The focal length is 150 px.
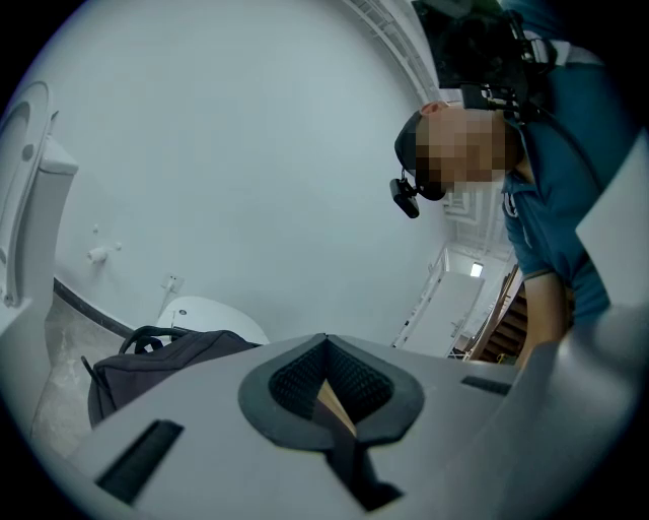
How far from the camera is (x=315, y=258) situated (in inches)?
32.78

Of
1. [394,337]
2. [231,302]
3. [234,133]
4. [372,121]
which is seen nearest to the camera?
[234,133]

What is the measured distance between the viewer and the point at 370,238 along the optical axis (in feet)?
3.362

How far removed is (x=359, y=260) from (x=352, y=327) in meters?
0.613

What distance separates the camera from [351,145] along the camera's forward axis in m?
0.745

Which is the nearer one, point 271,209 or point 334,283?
point 271,209

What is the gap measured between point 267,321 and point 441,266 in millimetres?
2904

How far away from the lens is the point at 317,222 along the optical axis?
77.8 centimetres

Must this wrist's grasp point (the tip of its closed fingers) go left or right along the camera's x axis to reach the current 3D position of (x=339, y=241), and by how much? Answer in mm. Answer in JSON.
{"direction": "right", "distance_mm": 78}

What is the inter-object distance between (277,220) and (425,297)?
286.3 cm

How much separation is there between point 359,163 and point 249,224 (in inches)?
27.47

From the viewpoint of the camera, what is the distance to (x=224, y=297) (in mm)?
622

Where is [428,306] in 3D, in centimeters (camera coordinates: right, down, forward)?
(186.4, 85.5, 238.5)

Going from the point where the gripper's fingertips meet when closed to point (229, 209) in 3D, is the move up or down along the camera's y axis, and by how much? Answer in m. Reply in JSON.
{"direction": "up", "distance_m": 0.249}

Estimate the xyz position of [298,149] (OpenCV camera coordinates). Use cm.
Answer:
(-11.9, -50.0, 61.4)

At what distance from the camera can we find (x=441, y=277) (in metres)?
2.469

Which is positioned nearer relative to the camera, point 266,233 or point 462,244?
point 266,233

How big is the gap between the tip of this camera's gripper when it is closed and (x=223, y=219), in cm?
63.2

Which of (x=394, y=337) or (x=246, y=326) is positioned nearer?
(x=246, y=326)

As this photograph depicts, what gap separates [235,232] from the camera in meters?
0.582

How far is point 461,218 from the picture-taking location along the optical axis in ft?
5.141

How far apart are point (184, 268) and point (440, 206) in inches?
94.08

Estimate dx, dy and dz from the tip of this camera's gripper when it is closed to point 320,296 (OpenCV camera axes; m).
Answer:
(-0.030, 0.179, 0.823)

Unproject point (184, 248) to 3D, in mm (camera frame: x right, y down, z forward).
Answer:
(-556, -41, 483)

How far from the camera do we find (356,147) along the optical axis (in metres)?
0.765

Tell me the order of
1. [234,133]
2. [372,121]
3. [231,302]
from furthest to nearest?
[372,121] → [231,302] → [234,133]

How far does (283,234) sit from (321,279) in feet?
1.182
